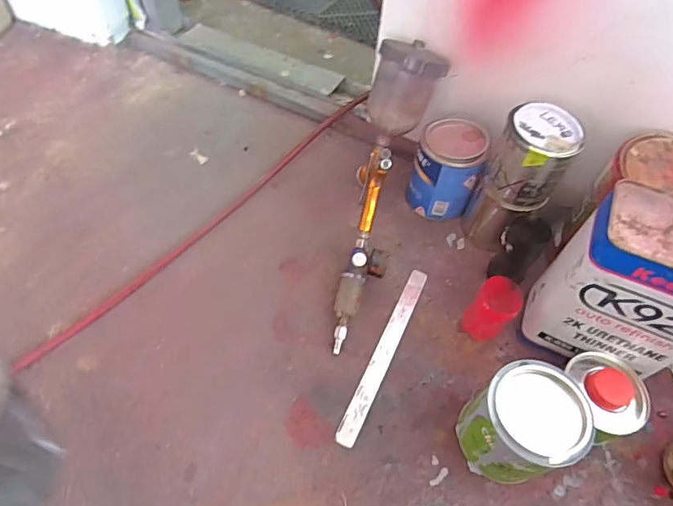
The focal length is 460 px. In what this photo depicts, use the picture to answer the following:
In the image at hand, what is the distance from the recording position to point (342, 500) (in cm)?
55.1

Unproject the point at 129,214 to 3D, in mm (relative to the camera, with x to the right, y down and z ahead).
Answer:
(-343, -64, 751)

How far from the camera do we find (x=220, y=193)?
0.80m

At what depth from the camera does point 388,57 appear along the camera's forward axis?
67.6 cm

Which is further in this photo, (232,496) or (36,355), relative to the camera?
(36,355)

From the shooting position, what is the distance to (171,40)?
1.02m

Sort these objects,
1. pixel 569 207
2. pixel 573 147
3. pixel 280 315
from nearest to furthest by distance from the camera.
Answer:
1. pixel 573 147
2. pixel 280 315
3. pixel 569 207

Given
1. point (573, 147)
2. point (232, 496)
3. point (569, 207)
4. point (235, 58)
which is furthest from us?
point (235, 58)

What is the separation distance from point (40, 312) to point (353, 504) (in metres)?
0.51

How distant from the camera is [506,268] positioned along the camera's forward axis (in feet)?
2.23

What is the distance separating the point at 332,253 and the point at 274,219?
0.12m

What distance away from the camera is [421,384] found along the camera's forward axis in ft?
2.08

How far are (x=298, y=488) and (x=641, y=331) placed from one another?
446 millimetres

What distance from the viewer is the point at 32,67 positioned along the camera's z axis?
3.233ft

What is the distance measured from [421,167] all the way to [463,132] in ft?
0.28

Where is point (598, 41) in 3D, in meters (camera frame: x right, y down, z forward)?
(0.348, -0.280, 0.622)

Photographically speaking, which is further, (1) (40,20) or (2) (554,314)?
(1) (40,20)

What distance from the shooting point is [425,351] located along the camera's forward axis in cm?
66.2

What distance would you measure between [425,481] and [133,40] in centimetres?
106.6

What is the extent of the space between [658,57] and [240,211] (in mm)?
629

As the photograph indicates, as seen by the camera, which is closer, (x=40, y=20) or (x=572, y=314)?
(x=572, y=314)

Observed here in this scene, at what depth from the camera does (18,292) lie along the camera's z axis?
2.197 feet

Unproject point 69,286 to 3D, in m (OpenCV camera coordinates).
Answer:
(-0.401, 0.050, 0.680)
